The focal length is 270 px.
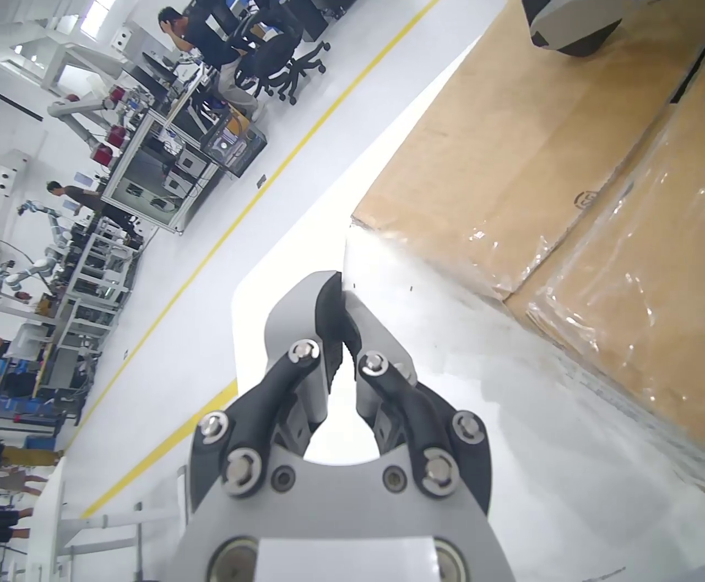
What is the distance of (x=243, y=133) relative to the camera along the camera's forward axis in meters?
2.402

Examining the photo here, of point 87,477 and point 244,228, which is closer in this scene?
point 244,228

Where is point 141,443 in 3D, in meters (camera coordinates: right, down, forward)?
(-1.617, 1.208, 2.011)

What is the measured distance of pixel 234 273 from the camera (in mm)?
1960

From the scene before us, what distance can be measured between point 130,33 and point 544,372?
710.0cm

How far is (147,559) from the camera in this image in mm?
1466

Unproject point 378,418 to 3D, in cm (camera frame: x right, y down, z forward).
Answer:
(1.2, 4.1, 8.6)

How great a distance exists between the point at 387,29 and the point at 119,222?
498.7 cm

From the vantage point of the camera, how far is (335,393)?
0.340 metres

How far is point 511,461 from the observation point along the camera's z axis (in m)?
0.210

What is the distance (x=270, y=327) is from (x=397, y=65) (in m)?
2.107

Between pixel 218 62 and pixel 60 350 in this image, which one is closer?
pixel 218 62

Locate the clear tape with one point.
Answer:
(564, 317)

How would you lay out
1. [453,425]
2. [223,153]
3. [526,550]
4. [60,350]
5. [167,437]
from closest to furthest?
1. [453,425]
2. [526,550]
3. [167,437]
4. [223,153]
5. [60,350]

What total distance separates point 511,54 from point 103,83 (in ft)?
22.951

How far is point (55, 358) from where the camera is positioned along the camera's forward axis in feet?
12.220

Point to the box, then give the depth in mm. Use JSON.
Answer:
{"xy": [496, 164], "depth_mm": 129}

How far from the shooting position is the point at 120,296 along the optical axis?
13.637 feet

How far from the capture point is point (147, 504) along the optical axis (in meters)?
1.669
